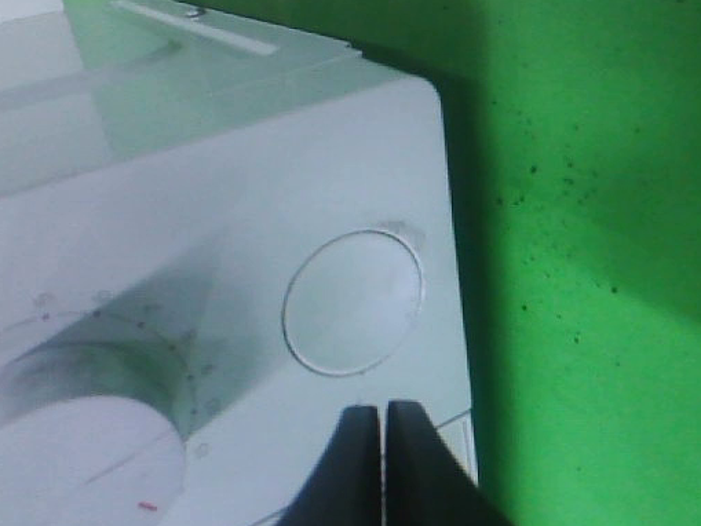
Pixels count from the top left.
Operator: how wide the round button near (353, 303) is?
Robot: 3.5cm
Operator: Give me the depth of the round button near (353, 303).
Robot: 15.2cm
